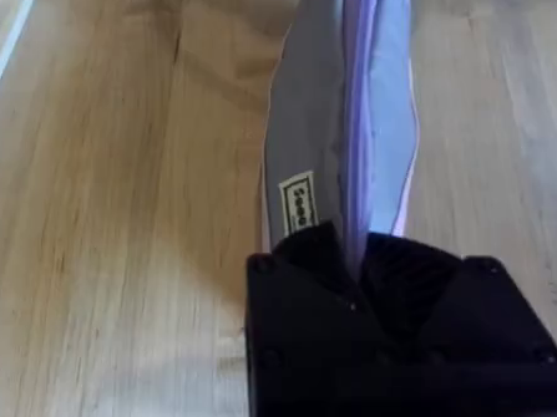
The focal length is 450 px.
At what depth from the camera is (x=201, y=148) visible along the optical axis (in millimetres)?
302

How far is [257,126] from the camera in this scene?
307 millimetres

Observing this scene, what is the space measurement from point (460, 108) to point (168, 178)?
19.7 cm

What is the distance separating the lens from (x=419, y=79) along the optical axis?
0.32 m

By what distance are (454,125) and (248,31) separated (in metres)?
0.16

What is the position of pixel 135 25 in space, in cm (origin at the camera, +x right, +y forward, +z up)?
(-11.0, 34.1, 14.1)

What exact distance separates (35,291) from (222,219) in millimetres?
123

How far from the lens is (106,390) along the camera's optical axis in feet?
0.81

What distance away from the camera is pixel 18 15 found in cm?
33.8

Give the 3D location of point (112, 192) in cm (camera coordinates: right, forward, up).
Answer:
(-10.9, 29.0, 1.1)

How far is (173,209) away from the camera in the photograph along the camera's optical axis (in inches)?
11.24

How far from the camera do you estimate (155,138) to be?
30.4 cm

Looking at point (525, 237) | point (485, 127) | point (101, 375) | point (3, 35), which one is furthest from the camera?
point (3, 35)

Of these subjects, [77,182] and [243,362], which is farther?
[77,182]

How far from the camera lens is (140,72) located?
32.5 centimetres

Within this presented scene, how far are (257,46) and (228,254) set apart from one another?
158 millimetres

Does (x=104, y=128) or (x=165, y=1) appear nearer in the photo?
(x=104, y=128)

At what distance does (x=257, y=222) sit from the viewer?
0.927ft

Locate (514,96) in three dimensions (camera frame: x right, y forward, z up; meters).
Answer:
(0.154, 0.314, 0.074)

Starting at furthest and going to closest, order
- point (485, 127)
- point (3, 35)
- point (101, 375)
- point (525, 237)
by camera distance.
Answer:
point (3, 35) > point (485, 127) > point (525, 237) > point (101, 375)

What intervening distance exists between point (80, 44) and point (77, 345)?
224 mm

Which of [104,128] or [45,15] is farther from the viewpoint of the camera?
[45,15]

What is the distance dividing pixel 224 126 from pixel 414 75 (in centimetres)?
13.5
